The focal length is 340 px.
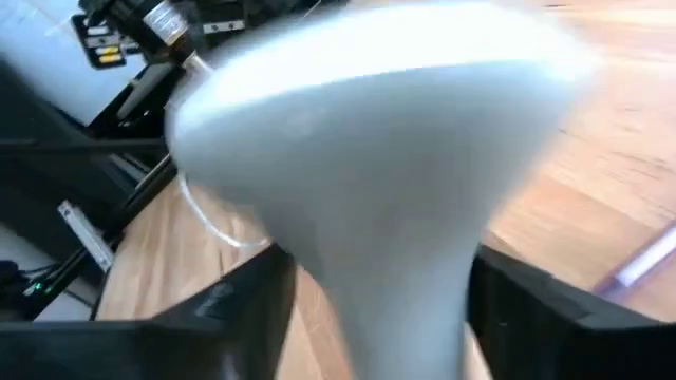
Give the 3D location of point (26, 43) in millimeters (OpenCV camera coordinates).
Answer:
(-2054, -951, 2191)

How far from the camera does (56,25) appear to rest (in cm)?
216.8

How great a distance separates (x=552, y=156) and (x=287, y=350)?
0.209 meters

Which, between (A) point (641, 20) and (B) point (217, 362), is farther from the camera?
(A) point (641, 20)

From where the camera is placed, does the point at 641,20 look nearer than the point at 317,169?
No

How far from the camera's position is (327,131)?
63 mm

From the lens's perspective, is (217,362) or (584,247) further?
(584,247)

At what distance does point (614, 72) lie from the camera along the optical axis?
20.4cm

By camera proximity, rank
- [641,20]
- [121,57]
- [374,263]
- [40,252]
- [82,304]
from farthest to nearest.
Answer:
1. [40,252]
2. [82,304]
3. [121,57]
4. [641,20]
5. [374,263]

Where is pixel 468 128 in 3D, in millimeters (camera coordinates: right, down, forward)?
(23, -12, 64)

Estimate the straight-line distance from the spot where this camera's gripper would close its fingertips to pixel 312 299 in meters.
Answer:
0.155

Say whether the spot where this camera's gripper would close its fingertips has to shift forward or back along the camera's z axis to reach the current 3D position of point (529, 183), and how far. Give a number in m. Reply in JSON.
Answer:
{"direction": "forward", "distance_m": 0.087}

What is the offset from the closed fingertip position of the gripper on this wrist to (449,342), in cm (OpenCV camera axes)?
(1.8, 2.3, -1.7)

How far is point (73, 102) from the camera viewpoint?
2.463 meters

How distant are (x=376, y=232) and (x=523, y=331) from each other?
0.118 ft

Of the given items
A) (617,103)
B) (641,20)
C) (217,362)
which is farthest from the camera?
(641,20)

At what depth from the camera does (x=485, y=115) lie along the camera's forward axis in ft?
0.207

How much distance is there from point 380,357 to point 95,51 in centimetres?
44.8

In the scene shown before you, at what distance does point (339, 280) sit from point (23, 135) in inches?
114.79

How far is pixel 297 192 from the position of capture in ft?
0.230

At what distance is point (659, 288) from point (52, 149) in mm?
767

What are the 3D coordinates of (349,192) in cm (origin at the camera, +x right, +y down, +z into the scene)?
(0.1, 0.0, 6.9)

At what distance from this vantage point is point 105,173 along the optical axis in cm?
218.4

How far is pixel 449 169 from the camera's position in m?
0.068

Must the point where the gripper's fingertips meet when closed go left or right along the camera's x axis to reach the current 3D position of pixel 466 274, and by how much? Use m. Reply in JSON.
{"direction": "right", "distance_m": 0.021}

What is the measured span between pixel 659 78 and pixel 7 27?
3.139 metres

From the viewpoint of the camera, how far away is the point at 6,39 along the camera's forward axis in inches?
84.88
